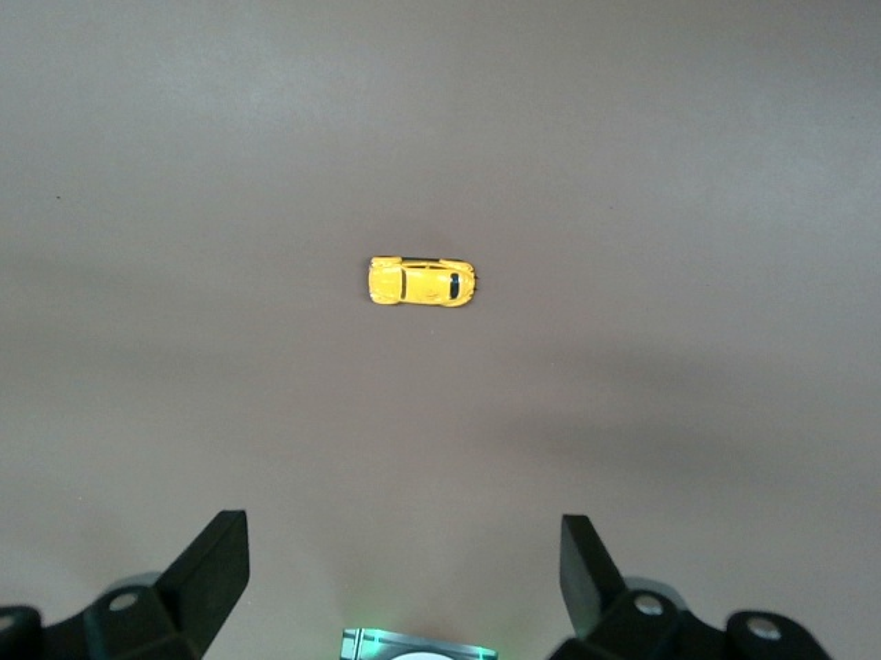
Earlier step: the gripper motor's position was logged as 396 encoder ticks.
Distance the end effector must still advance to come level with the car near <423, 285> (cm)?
36.6 cm.

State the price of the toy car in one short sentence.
I can't tell the toy car's price from a photo.

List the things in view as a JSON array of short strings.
["yellow toy car", "black gripper fingers", "teal and white object at the bottom edge", "grey surface"]

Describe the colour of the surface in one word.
Grey

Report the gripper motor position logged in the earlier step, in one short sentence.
The logged gripper motor position was 396 encoder ticks.

